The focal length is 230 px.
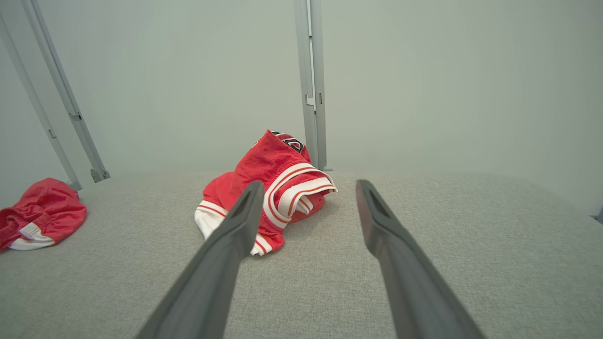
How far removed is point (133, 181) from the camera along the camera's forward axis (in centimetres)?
58.0

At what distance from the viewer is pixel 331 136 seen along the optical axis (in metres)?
0.81

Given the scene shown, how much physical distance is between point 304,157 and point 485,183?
14.04 inches

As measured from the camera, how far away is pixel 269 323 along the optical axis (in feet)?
0.73

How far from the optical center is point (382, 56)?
0.68 m

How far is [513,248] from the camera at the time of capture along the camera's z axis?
279 mm

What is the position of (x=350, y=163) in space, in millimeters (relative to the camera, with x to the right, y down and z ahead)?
(175, -20, 840)

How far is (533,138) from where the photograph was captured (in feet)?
2.22

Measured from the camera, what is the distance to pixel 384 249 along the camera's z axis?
77 millimetres

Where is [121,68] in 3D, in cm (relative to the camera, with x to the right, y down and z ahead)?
(-66.9, -37.6, 83.8)

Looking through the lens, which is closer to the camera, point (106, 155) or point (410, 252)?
point (410, 252)

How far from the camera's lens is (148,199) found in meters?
0.46

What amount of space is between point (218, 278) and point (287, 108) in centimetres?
76.1

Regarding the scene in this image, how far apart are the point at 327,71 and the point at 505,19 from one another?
0.48 meters

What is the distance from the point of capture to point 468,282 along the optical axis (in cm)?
24.3

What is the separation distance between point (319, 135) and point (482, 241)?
0.59 m

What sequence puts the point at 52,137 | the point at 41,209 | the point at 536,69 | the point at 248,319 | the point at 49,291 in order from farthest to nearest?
the point at 52,137, the point at 536,69, the point at 41,209, the point at 49,291, the point at 248,319

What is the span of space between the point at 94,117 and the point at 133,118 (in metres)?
0.20

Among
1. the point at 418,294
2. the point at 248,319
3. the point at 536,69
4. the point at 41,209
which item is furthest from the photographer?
the point at 536,69

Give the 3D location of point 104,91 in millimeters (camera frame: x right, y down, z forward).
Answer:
(-783, -309, 893)

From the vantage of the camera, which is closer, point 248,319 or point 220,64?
point 248,319

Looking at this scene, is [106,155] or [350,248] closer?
[350,248]

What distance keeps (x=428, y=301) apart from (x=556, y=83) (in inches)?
35.93
